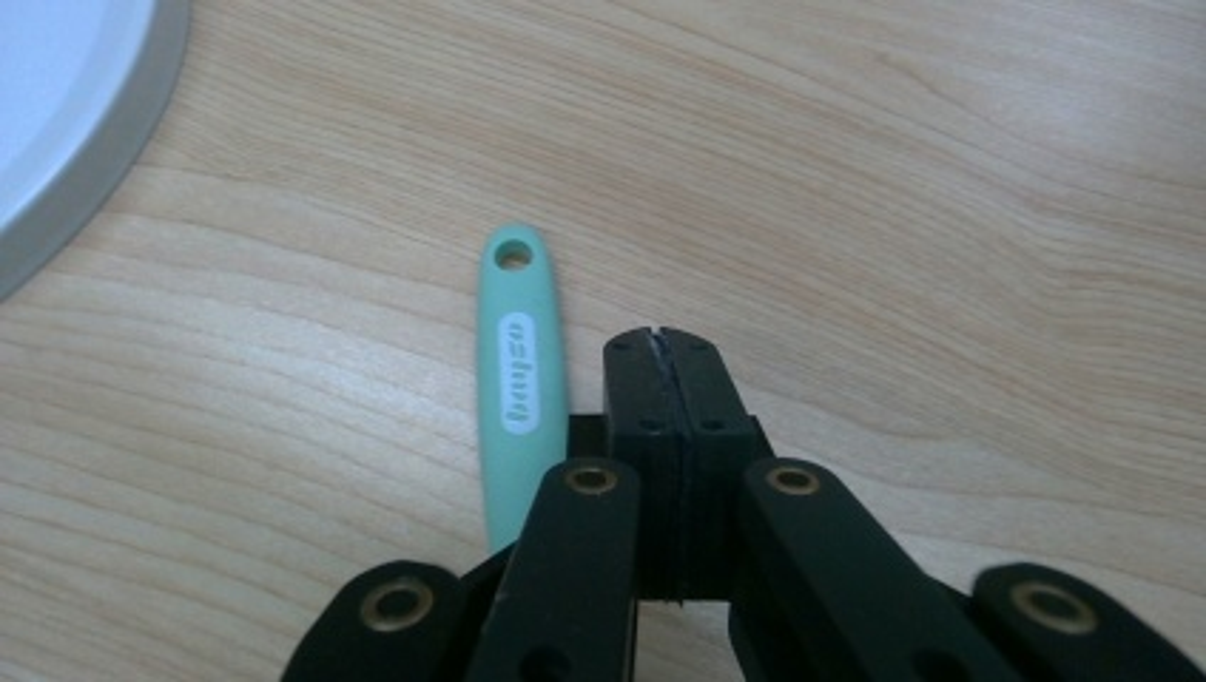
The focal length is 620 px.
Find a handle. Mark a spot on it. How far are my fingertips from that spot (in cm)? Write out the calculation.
Where the fingertips would meet: pixel (651, 376), depth ≈ 11.2 cm
Handle: pixel (519, 370), depth ≈ 11.9 cm
Ahead = object depth - fingertip depth = 11.9 - 11.2 = 0.7 cm
Right of the fingertips ≈ -2.5 cm
Down from the fingertips ≈ -0.1 cm
Straight-line distance = √(ahead² + right² + down²) = √(0.7² + (-2.5)² + (-0.1)²) = 2.6 cm
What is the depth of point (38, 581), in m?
0.11
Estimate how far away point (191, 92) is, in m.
0.15
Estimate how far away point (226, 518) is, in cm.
11.6
